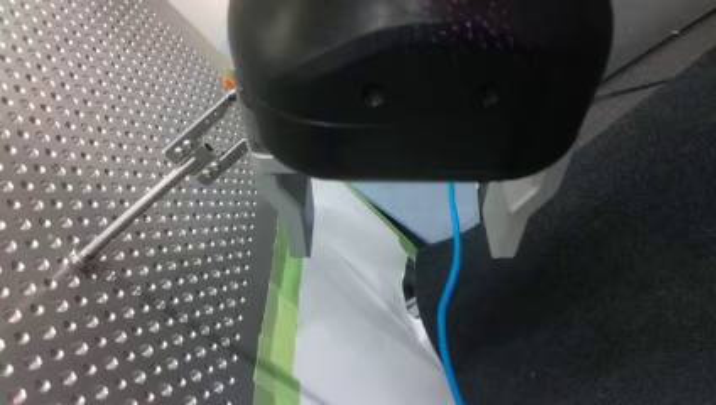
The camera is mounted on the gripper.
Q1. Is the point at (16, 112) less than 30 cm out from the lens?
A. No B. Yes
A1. A. No

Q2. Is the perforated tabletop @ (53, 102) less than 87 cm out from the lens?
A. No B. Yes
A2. B. Yes

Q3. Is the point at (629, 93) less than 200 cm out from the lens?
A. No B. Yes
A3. B. Yes

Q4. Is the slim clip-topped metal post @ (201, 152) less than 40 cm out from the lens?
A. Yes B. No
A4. A. Yes

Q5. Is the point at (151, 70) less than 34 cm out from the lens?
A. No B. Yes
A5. A. No

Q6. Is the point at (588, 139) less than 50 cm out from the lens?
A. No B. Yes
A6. A. No

